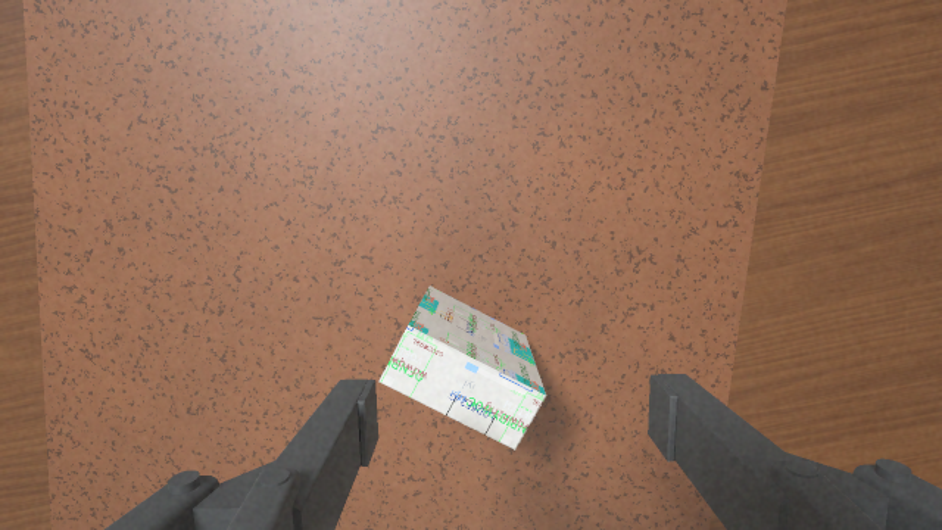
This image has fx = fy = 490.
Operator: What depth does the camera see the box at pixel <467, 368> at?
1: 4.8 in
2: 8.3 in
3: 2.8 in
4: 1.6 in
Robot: 2: 8.3 in
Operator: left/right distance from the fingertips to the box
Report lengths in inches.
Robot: 0.5 in to the left
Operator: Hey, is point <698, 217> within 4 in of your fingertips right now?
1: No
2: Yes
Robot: 1: No
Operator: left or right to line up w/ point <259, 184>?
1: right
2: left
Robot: 2: left
